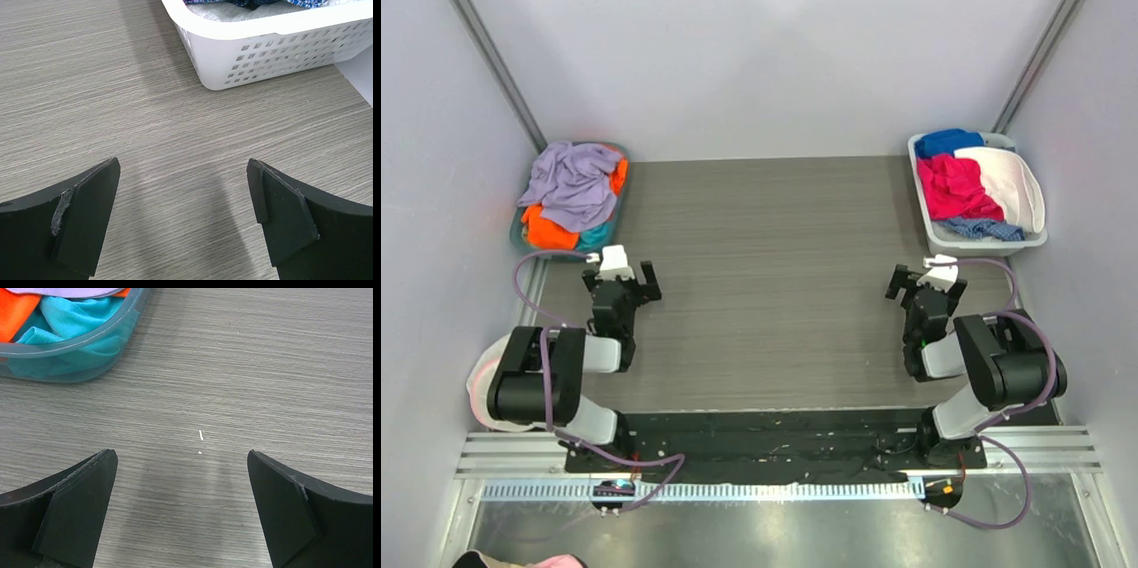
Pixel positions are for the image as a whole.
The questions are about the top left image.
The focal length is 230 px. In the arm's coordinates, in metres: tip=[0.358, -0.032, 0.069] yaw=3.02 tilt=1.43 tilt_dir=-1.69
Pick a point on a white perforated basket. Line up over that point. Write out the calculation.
White perforated basket: at (280, 46)
Going straight down, the gripper lands at: (184, 193)
Error right in the picture ~ 0.078 m
Error up in the picture ~ 0.097 m
Picture right, in the arm's axes = (cos(yaw), sin(yaw)) = (cos(3.02), sin(3.02)) = (-0.993, 0.121)
Picture up, in the arm's axes = (-sin(yaw), cos(yaw)) = (-0.121, -0.993)
Move = error right * picture right + error up * picture up = 0.078 * (-0.993, 0.121) + 0.097 * (-0.121, -0.993) = (-0.089, -0.087) m
Goal = tip + move = (0.358, -0.032) + (-0.089, -0.087) = (0.269, -0.119) m
Distance to move = sqrt((-0.089)**2 + (-0.087)**2) = 0.124 m
Lined up before moving (within 0.02 m)? 0.124 >= 0.02, so no
